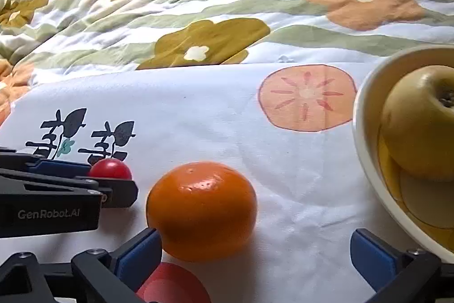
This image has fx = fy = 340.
<question>Is a leftward move in the image the correct choice for getting from the cherry tomato at (113, 168) to the mandarin at (203, 204)? Return JSON.</question>
<answer>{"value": "no"}</answer>
<question>Should a person facing the camera turn right to look at the cherry tomato at (113, 168)? Return JSON.</question>
<answer>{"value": "yes"}</answer>
